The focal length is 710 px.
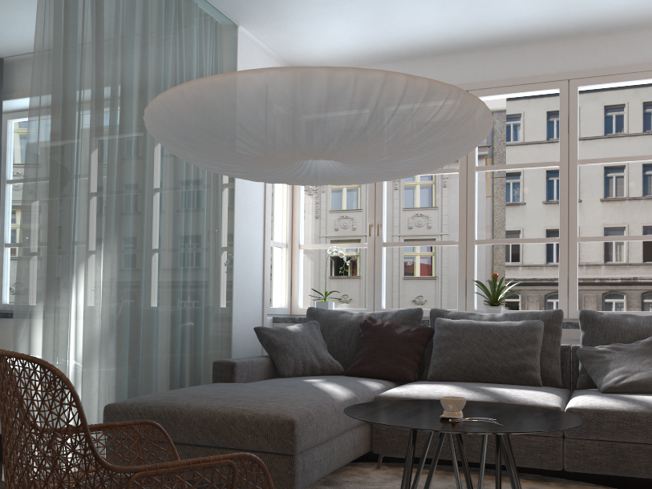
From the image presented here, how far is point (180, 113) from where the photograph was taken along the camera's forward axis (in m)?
2.63

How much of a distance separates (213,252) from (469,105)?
231cm

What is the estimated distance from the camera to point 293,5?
4.61 metres

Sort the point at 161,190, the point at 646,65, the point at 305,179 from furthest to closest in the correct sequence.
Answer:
1. the point at 646,65
2. the point at 161,190
3. the point at 305,179

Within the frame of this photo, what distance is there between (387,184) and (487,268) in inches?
469

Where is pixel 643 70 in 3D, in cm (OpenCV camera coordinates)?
(210, -115, 485)

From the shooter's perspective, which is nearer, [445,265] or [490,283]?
[490,283]

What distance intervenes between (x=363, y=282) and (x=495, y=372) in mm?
60803

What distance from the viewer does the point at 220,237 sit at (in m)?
4.60

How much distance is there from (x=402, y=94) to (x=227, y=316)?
8.45 ft

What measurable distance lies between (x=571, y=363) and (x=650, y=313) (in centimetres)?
66

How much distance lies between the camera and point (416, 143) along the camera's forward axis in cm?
275

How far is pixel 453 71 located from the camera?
5.33 m

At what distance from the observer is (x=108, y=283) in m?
3.54

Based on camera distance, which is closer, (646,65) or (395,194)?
(646,65)

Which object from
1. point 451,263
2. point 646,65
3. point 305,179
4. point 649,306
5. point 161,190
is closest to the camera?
point 305,179

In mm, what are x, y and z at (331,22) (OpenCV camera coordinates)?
(35, -1483, 4861)

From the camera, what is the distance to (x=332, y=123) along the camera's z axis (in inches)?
99.6

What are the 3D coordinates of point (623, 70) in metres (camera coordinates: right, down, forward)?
(1.99, -1.16, 4.90)

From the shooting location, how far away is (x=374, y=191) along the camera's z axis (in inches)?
215

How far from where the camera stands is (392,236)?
2521 inches

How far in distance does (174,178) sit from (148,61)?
2.15ft
